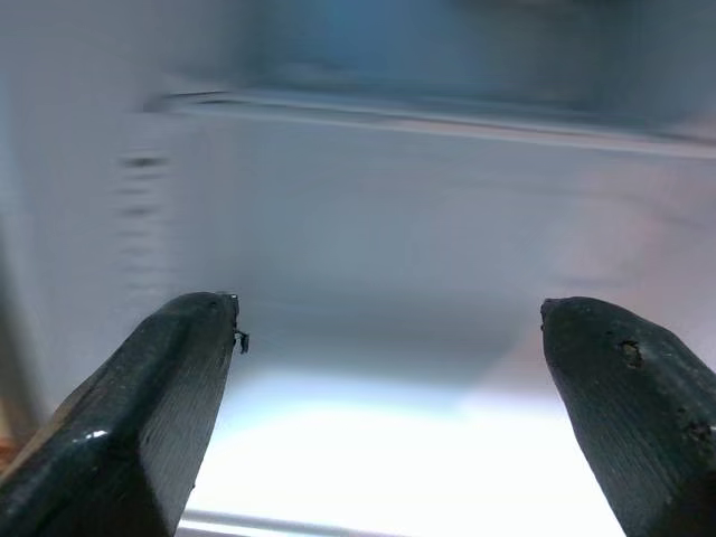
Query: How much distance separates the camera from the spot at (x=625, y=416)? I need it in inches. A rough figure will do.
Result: Approx. 3 in
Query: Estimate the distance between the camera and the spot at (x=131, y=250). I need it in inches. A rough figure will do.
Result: Approx. 11 in
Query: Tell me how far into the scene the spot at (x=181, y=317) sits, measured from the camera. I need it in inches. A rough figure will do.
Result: Approx. 3 in
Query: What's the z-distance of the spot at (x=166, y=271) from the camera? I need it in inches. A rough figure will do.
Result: Approx. 12 in
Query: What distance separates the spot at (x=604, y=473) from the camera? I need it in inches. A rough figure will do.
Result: Approx. 3 in
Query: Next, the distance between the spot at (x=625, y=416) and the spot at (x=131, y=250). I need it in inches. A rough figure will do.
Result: Approx. 11 in
